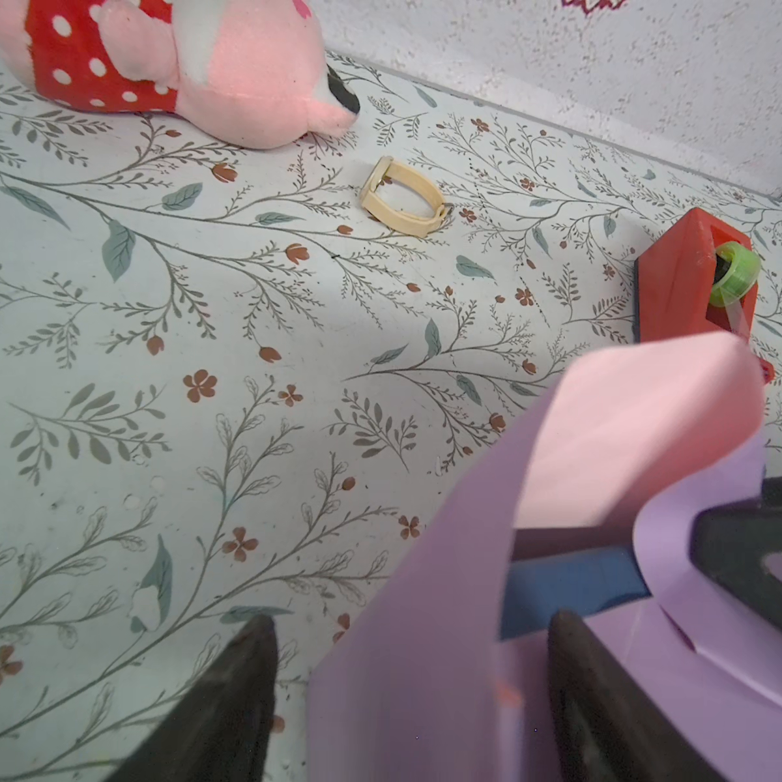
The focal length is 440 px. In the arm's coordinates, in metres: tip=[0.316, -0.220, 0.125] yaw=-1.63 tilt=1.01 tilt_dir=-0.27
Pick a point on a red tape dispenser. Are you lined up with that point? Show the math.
Red tape dispenser: pixel (698, 270)
Where the gripper would land, going straight down: (324, 645)
Error right in the picture ≈ 0.245 m
Error up in the picture ≈ 0.226 m
Picture right, in the arm's axes = (cos(yaw), sin(yaw)) = (cos(-1.63), sin(-1.63)) = (-0.059, -0.998)
Picture up, in the arm's axes = (-sin(yaw), cos(yaw)) = (0.998, -0.059)
Move = error right · picture right + error up · picture up = 0.245 · (-0.059, -0.998) + 0.226 · (0.998, -0.059) = (0.211, -0.258) m
Goal = tip + move = (0.316, -0.220) + (0.211, -0.258) = (0.527, -0.478) m
Distance to move = √(0.211² + (-0.258)²) = 0.333 m
Lined up (within 0.02 m)? 0.333 ≥ 0.02, so no
